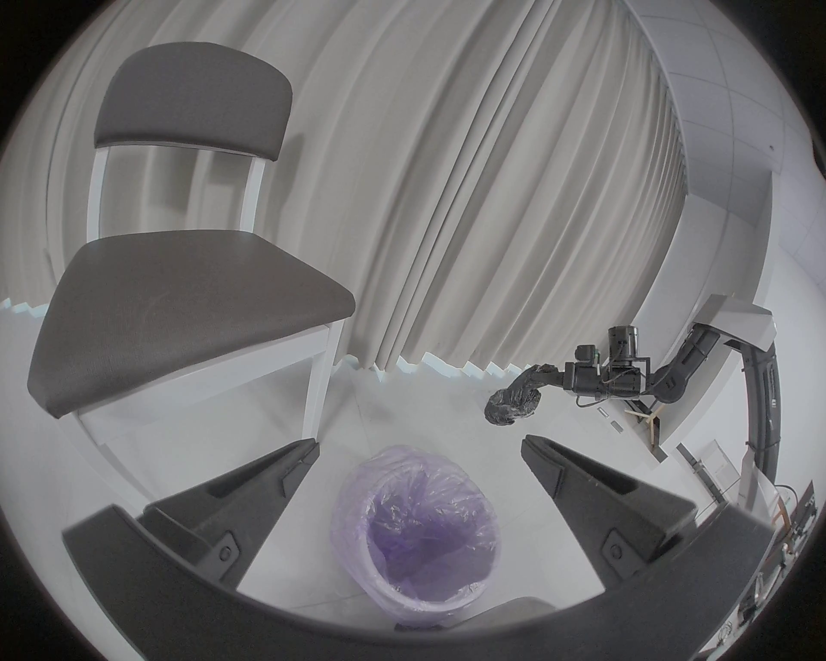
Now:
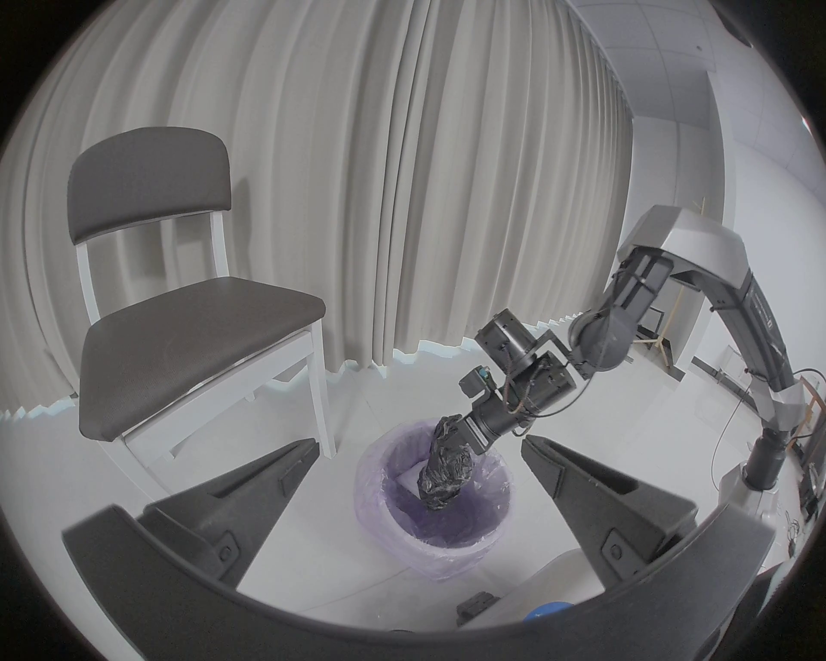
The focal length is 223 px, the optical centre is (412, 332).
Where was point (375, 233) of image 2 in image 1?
[419, 235]
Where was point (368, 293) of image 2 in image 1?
[393, 294]
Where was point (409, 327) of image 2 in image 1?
[420, 337]
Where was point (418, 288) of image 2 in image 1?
[443, 302]
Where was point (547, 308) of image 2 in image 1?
[555, 358]
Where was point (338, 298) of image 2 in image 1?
[361, 289]
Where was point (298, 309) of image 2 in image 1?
[324, 300]
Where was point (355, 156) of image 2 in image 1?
[422, 149]
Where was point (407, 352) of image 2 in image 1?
[410, 362]
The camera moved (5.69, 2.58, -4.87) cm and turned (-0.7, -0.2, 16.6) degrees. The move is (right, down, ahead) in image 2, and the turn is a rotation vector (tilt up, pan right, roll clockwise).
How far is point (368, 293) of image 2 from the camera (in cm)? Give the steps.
In image 1: (393, 294)
Lens distortion: small
Corrected for the turn = (393, 294) rotated by (0.7, 0.2, -16.6) degrees = (383, 298)
Parallax in x = 383 - 368 = 15 px
Pixels from centre = 383 - 412 = -29 px
Depth = (focal length * move right - pixels from centre * move ahead) / parallax = (223 * 5.69 - (-29) * (-4.87)) / 15 = (1268.87 - 141.23) / 15 = 1127.64 / 15 = 75.2 cm
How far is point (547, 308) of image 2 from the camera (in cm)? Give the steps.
In image 1: (555, 358)
Lens distortion: too large to triangulate
Depth by eye ~ 158.4 cm
